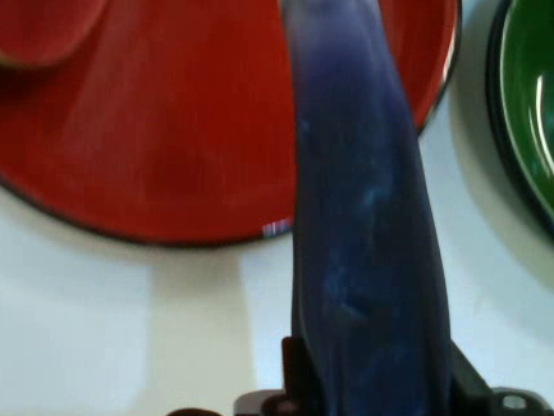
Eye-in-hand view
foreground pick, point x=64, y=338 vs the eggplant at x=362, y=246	eggplant at x=362, y=246
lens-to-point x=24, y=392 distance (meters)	0.32
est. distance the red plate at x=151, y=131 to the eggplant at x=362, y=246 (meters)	0.22
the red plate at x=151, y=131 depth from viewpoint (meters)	0.36
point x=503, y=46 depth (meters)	0.36
